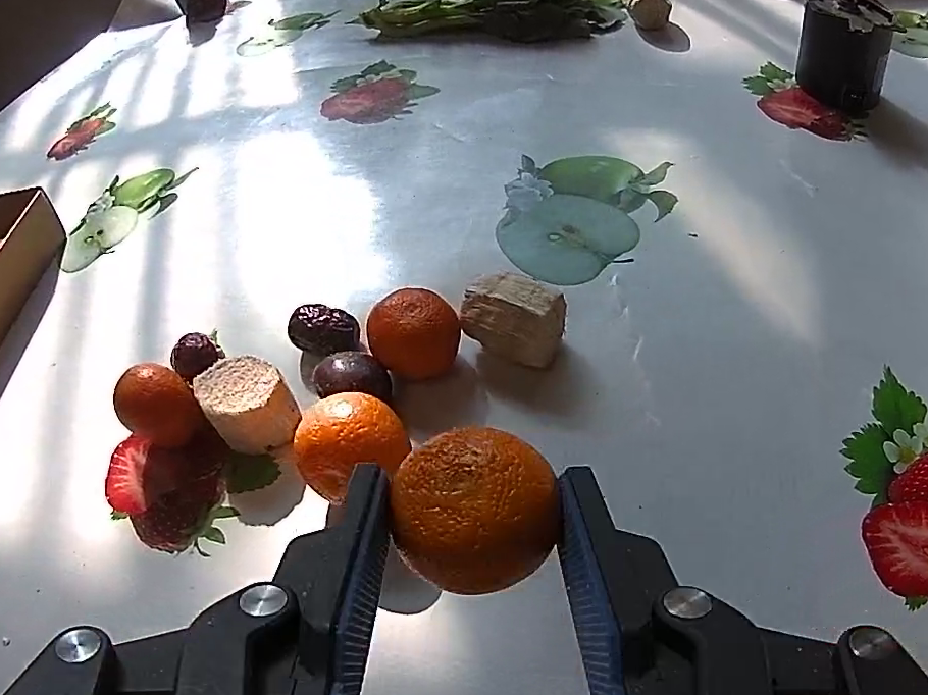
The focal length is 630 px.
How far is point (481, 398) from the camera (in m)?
0.212
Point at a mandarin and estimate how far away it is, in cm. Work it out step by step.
Pixel: (473, 496)
Edges: (391, 510), (559, 510)
Size in the image = 559 - 391 = 168 px
Real size: about 3.1 cm
Depth = focal length * real size / size in the image = 630 * 3.1 / 168 = 11.6 cm
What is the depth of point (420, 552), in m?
0.106
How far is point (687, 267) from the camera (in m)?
0.240
